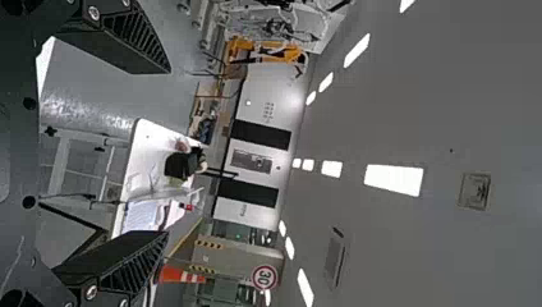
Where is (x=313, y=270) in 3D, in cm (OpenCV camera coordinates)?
(75.7, 212.9, 495.4)

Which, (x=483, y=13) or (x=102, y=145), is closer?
(x=102, y=145)

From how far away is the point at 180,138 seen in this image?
164.5 centimetres

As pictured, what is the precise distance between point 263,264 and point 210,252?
1515 mm

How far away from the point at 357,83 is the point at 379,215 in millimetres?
2697

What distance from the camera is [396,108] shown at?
10.922 feet

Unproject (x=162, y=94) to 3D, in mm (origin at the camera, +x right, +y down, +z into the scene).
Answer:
(-1249, -669, 3171)

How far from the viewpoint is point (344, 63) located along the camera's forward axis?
6085 mm

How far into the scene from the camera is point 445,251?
2.071 m

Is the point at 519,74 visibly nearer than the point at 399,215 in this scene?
Yes

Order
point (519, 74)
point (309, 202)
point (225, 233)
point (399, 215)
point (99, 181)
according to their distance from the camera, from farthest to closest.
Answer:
point (225, 233) > point (309, 202) > point (399, 215) > point (99, 181) > point (519, 74)

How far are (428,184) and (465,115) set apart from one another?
0.648m

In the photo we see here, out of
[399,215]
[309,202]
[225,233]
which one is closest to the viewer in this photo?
[399,215]

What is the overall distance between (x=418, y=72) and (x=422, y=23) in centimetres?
63.5

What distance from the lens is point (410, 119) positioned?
9.680 feet

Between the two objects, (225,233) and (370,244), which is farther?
(225,233)

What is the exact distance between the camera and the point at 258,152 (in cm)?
953.4

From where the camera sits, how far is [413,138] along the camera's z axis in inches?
110.75

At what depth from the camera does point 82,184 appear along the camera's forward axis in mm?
1938

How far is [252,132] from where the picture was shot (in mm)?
9502

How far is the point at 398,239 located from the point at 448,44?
6.368 ft

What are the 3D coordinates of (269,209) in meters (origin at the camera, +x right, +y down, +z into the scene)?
(-0.090, 1.983, 9.634)

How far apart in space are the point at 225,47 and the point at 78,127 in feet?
14.473
